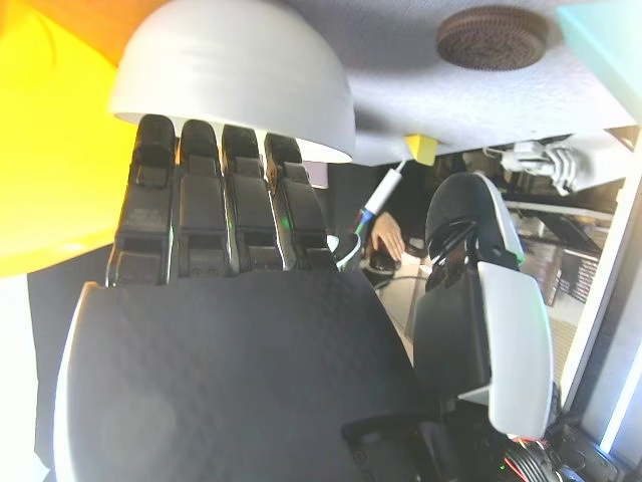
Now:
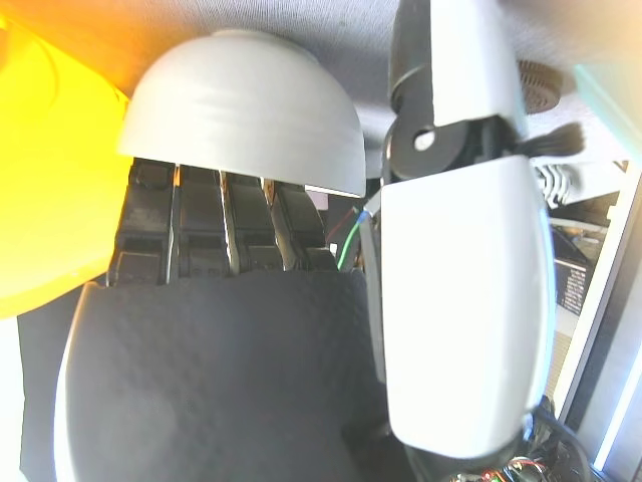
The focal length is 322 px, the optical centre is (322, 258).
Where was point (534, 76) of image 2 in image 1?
[514, 20]
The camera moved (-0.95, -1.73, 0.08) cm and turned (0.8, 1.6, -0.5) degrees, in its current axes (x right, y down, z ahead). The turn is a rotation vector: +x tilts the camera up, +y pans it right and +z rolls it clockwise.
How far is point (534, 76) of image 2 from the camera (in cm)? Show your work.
In image 1: (514, 20)
Lens distortion: too large to triangulate
Depth by eye: about 11.5 cm
